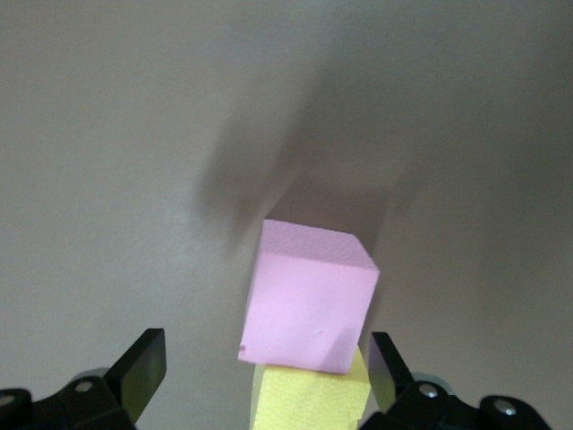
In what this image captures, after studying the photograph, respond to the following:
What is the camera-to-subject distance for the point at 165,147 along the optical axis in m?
0.210

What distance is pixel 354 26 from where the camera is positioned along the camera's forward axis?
197mm

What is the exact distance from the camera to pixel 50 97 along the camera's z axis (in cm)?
20.1

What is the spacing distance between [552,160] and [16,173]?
337 mm

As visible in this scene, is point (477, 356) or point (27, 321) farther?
point (477, 356)

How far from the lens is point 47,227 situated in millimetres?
220

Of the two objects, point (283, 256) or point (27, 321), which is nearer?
point (283, 256)

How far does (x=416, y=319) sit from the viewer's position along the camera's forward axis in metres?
0.246

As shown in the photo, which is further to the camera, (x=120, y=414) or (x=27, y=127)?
(x=27, y=127)

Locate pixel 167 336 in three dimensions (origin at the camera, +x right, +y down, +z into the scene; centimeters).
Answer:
(-8.5, 8.2, 24.2)

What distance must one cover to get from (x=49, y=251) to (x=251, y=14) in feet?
0.635

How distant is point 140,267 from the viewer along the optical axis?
22.9 cm

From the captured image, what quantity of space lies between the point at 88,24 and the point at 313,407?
0.803ft

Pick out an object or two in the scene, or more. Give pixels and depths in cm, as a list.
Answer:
- pink cube (306, 296): 17.2 cm

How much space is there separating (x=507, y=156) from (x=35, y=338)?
0.339 metres

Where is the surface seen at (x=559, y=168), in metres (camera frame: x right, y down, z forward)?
(0.175, -0.032, 0.222)

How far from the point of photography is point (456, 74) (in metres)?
0.206

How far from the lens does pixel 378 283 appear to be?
0.238 meters
